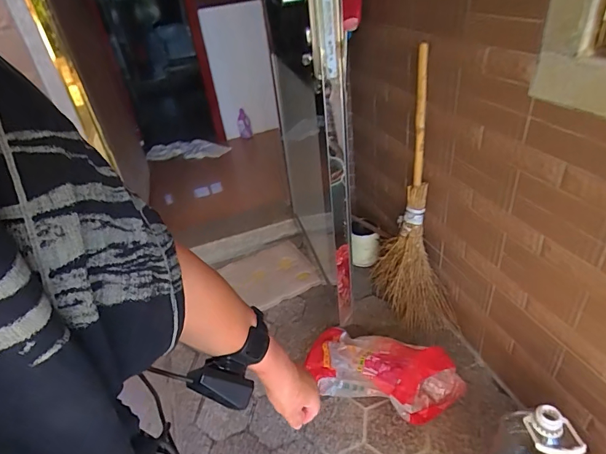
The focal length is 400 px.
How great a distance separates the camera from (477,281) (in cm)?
123.5

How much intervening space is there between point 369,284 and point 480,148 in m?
0.823

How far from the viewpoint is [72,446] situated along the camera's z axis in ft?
0.586

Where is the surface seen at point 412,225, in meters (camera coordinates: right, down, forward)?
(0.381, -0.005, 1.386)

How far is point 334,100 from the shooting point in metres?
1.555

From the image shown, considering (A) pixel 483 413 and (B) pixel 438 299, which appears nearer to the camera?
(A) pixel 483 413

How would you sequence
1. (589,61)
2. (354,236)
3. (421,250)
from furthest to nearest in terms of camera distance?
1. (354,236)
2. (421,250)
3. (589,61)

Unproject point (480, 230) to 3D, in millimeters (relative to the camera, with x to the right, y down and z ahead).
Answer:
(518, 12, 1153)

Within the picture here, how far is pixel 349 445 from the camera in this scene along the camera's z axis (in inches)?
45.68

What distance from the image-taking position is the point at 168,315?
0.797 ft

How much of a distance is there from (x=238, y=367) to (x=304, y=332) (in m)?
1.143

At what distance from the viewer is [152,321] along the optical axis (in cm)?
23.4

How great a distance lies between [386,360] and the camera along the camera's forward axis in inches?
48.16

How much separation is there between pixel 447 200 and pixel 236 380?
40.82 inches

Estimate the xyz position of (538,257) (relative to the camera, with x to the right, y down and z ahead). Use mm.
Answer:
(570, 75, 960)

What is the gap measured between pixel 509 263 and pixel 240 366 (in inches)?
35.23

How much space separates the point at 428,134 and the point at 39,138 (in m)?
1.150

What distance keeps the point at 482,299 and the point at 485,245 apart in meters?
0.183

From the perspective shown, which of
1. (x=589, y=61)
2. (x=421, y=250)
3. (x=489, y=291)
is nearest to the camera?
(x=589, y=61)

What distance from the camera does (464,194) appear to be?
1.194 meters

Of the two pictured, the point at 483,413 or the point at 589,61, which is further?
the point at 483,413

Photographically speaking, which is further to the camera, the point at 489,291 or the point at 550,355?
the point at 489,291

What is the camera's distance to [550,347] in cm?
101.7
